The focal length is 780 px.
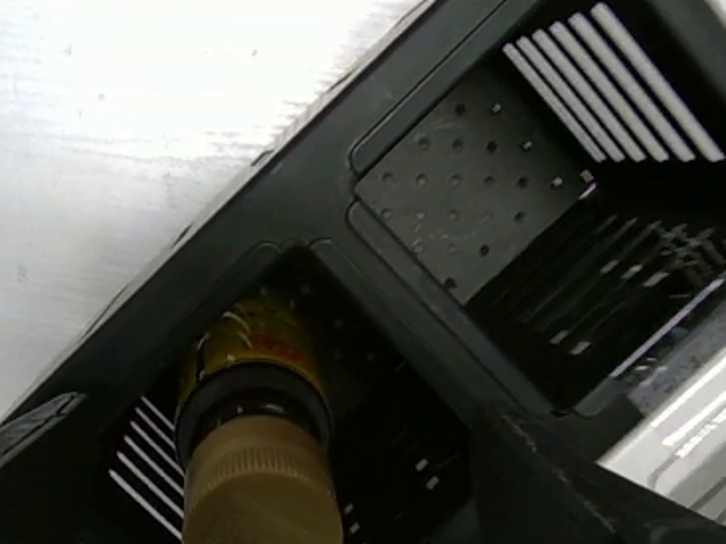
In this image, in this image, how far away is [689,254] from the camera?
20.5cm

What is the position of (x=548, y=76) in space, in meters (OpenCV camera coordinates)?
(0.057, -0.060, 0.250)

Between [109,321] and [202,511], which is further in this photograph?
[109,321]

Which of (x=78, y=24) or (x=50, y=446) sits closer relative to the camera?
(x=50, y=446)

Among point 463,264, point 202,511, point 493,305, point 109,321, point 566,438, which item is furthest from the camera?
point 463,264

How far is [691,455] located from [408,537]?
7.2 centimetres

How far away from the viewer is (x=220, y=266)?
0.169 m

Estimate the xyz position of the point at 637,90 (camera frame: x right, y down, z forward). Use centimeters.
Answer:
(7.1, -4.7, 21.0)

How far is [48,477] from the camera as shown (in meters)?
0.118

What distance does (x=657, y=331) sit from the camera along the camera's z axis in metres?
0.189

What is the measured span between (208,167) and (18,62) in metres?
0.077

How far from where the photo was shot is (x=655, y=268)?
21.2cm

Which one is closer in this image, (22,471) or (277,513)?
(22,471)

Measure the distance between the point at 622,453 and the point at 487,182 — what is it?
12.5 centimetres

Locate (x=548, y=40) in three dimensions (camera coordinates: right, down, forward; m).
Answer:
(0.053, -0.066, 0.231)

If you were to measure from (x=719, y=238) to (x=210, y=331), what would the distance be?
0.128 meters

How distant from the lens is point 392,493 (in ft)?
0.702

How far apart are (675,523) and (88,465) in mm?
103

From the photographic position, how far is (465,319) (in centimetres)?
18.0

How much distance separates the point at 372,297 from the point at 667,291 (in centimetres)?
7.7

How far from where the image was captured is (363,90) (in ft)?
0.554

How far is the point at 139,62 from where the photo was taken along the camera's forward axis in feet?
0.931

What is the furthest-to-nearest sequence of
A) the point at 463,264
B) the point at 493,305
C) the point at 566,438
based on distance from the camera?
the point at 463,264
the point at 493,305
the point at 566,438
